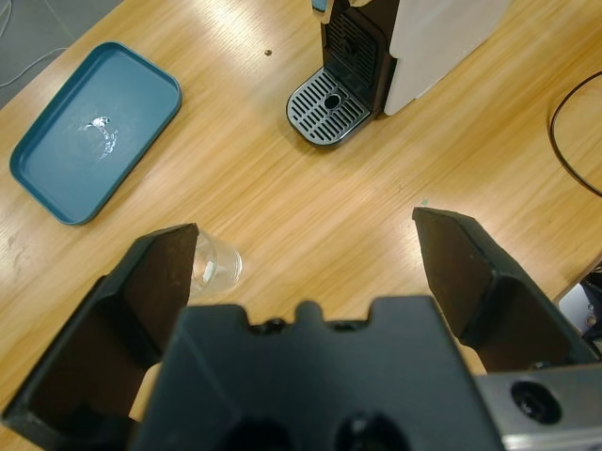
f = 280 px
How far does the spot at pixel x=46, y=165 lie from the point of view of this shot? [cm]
~37.4 cm
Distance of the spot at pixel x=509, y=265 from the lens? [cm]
~7.6 cm
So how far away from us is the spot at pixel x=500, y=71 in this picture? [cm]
~33.5 cm
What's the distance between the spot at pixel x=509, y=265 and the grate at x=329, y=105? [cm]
~30.0 cm
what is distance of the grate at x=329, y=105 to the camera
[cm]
~32.3 cm
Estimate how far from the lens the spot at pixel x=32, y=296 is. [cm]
~35.2 cm
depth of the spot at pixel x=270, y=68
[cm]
~36.4 cm
